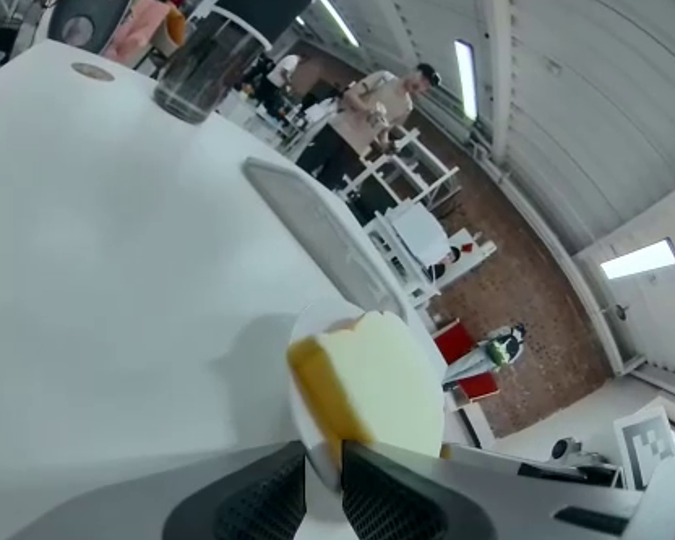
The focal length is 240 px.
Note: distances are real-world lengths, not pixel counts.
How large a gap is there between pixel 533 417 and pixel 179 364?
4.656 m

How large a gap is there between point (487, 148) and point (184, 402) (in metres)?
4.611

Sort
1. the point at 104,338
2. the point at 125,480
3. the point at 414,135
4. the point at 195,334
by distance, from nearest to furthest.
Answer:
the point at 125,480 < the point at 104,338 < the point at 195,334 < the point at 414,135

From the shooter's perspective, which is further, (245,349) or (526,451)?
(526,451)

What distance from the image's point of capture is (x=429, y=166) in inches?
156.75

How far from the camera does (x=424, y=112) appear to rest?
4356 millimetres

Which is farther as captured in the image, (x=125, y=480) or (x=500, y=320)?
(x=500, y=320)

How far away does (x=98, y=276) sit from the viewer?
0.092 meters

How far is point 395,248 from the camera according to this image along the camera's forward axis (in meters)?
1.559

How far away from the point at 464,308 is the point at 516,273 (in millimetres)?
979

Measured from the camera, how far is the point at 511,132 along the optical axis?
2.905 metres

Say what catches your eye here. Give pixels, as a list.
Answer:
- bread [377, 390]

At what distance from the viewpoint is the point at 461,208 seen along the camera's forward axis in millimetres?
3868

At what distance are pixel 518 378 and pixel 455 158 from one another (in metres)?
3.732

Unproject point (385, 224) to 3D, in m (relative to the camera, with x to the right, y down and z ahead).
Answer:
(0.316, -0.305, 1.645)

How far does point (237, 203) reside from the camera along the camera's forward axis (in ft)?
0.825

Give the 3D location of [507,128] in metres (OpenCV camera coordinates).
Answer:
(2.274, -2.007, 2.894)

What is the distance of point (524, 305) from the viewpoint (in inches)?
126.99
